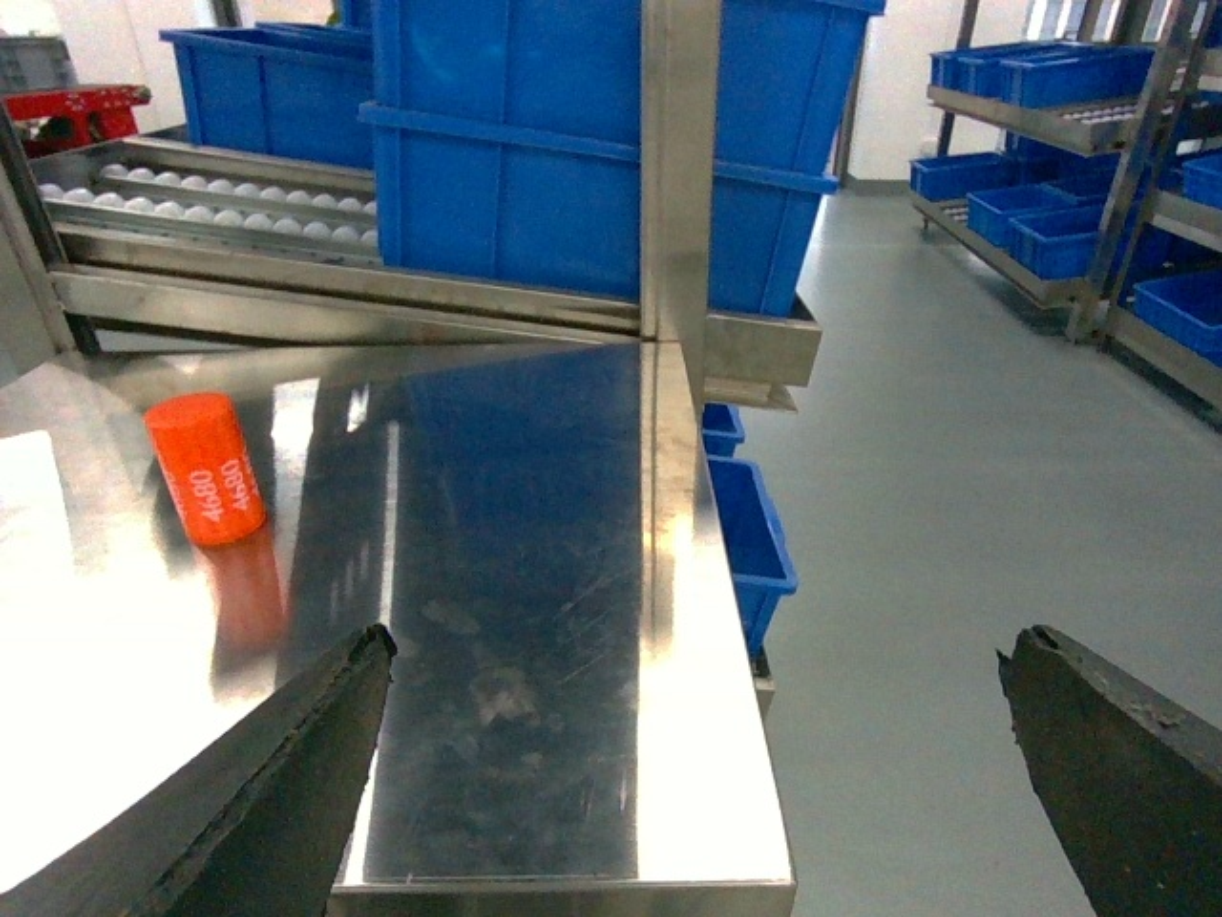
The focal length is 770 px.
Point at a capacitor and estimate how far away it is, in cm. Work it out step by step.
Pixel: (207, 469)
Edges: (183, 396), (232, 542)
Size in pixels = sqrt((232 - 183)^2 + (542 - 396)^2) = 154 px
Physical size ≈ 9.3 cm
Depth = focal length * physical size / size in pixels = 770 * 9.3 / 154 = 46.5 cm
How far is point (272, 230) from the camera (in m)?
0.967
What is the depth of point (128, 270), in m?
0.782
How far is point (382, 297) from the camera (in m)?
0.795
